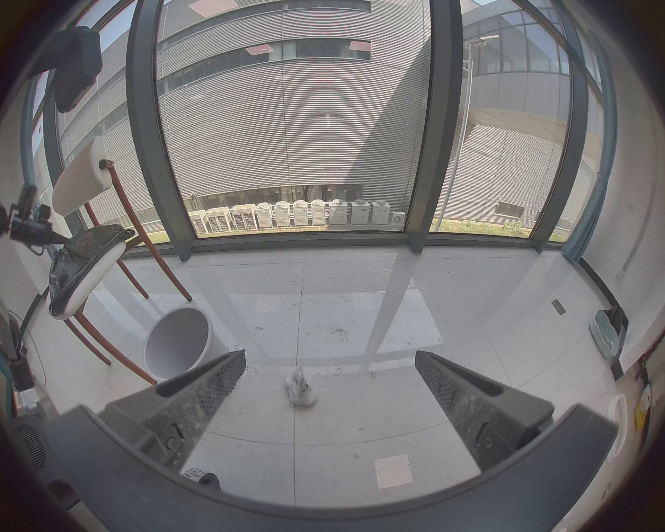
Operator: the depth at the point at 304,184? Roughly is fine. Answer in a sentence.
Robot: The point at 304,184 has a depth from the camera of 92 cm.
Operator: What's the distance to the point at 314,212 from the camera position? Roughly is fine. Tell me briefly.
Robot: The point at 314,212 sits 102 cm from the camera.
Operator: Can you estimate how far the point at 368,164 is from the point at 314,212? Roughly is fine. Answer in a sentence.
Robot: The actual distance between the point at 314,212 and the point at 368,164 is close to 40 cm.
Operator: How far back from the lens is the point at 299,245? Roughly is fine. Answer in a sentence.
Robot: The image puts the point at 299,245 at a depth of 105 cm.
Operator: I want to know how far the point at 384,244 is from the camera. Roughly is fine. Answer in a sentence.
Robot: The camera is separated from the point at 384,244 by 107 cm.
